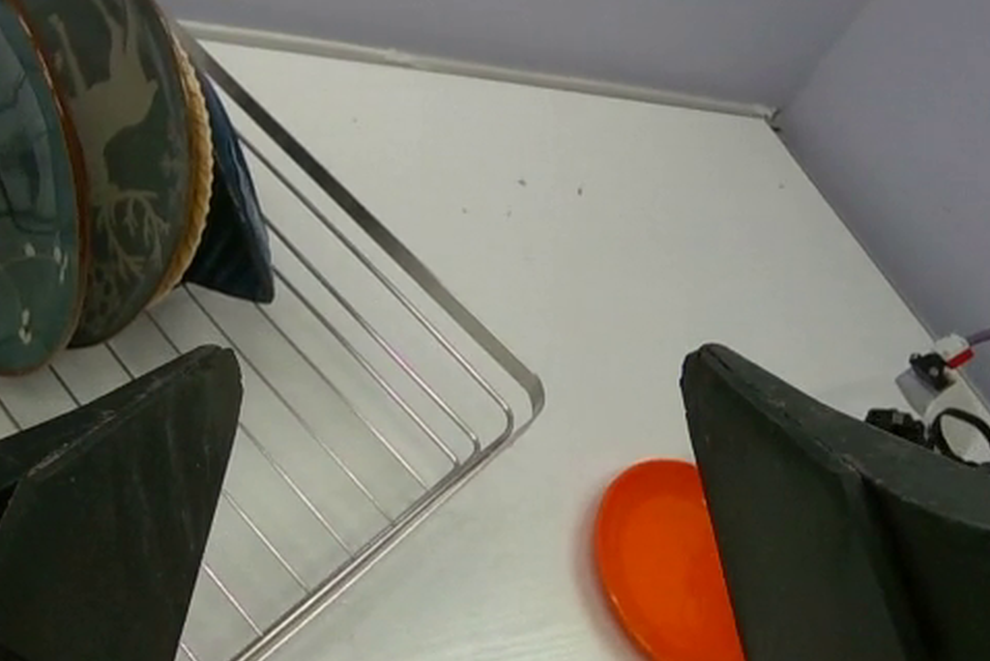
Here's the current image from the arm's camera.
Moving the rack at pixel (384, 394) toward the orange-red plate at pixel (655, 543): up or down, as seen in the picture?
Down.

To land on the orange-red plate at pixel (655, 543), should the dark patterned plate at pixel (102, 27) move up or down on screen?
Down.

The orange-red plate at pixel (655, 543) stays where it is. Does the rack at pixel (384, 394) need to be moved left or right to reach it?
Right.

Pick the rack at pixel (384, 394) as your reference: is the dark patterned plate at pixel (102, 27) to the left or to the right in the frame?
Left.

